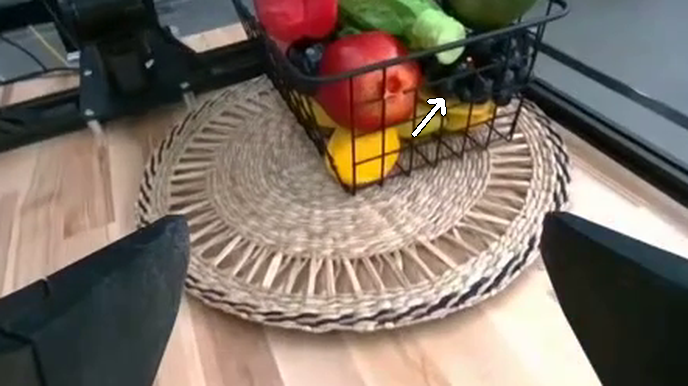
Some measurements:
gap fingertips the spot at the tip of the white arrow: 12.6 in
